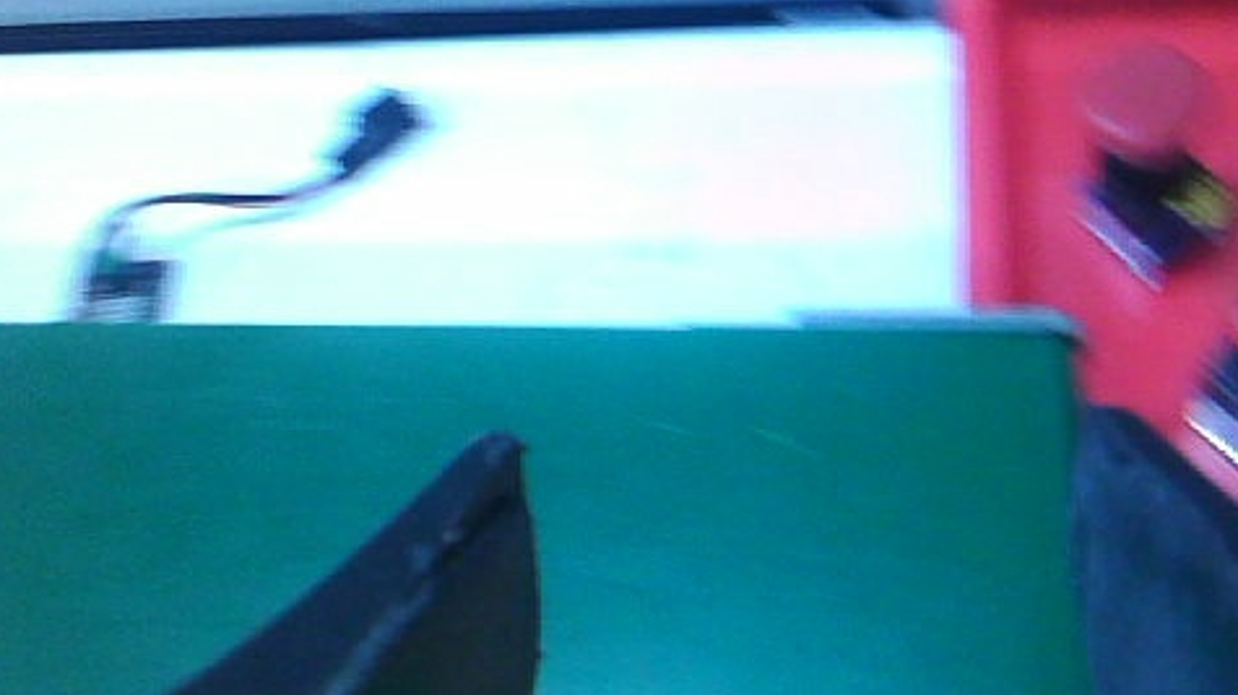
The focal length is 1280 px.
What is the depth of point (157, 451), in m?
0.358
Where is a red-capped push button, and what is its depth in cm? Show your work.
Pixel: (1145, 95)
Edges: (1116, 155), (1167, 47)
Size in pixels = √((1167 − 1116)² + (155 − 47)²) = 119 px
Real size ≈ 3.7 cm
Depth = focal length × real size ÷ size in pixels = 1280 × 3.7 ÷ 119 = 39.8 cm
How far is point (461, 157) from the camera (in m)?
0.500
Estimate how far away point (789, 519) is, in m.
0.320
